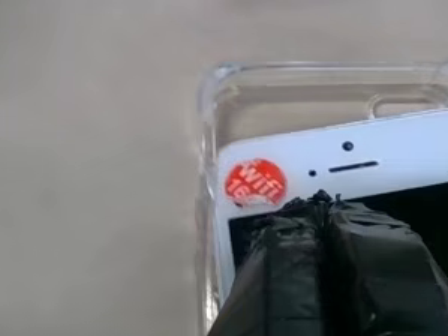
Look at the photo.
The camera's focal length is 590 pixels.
The real width of the round red paper sticker at (255, 182) is roughly 1.1 cm.
Taking depth into account, the phone at (424, 167) and the round red paper sticker at (255, 182) are 3.4 cm apart.
